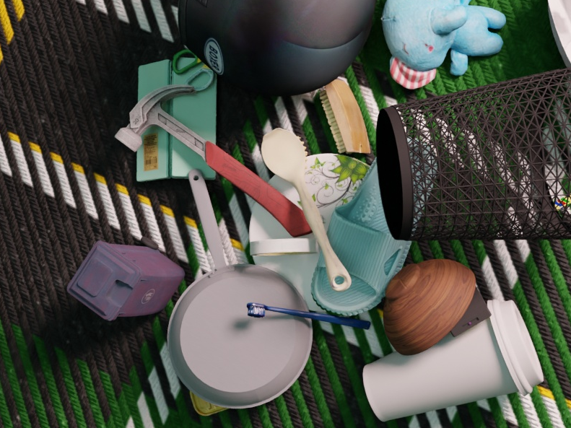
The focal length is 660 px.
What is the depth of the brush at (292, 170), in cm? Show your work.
Opposite edges: (271, 130), (350, 287)
Actual size across the line of sight ≈ 23.6 cm
Apparent size = √((350 − 271)² + (287 − 130)²) = 176 px
Distance = focal length × actual size ÷ apparent size = 660 × 23.6 ÷ 176 = 88.5 cm
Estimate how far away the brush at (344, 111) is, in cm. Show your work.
Opposite edges: (335, 79), (360, 154)
Actual size across the line of sight ≈ 11.6 cm
Apparent size = √((360 − 335)² + (154 − 79)²) = 79 px
Distance = focal length × actual size ÷ apparent size = 660 × 11.6 ÷ 79 = 96.9 cm
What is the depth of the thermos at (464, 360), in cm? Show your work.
Opposite edges: (365, 395), (531, 339)
Actual size across the line of sight ≈ 23.6 cm
Apparent size = √((531 − 365)² + (395 − 339)²) = 175 px
Distance = focal length × actual size ÷ apparent size = 660 × 23.6 ÷ 175 = 89.0 cm
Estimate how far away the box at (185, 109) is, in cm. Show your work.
Opposite edges: (181, 56), (181, 178)
Actual size across the line of sight ≈ 18.6 cm
Apparent size = 178 − 56 = 122 px
Distance = focal length × actual size ÷ apparent size = 660 × 18.6 ÷ 122 = 100.6 cm
